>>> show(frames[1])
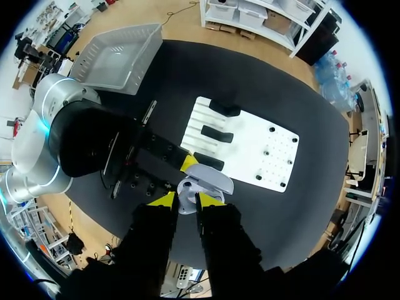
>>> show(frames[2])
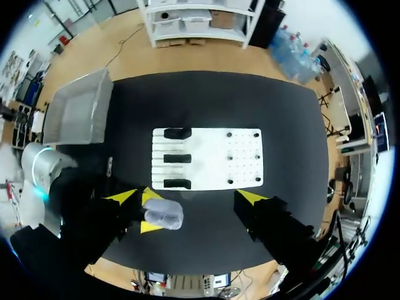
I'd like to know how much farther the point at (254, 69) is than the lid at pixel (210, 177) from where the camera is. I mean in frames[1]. About 18.2 cm
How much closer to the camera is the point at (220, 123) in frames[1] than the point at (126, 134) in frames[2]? 5.1 cm
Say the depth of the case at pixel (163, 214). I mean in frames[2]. About 14.5 cm
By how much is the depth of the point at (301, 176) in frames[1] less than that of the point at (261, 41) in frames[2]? 86.9 cm
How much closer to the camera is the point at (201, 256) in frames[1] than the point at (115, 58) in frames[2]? 98.8 cm
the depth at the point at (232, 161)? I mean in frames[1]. About 28.9 cm
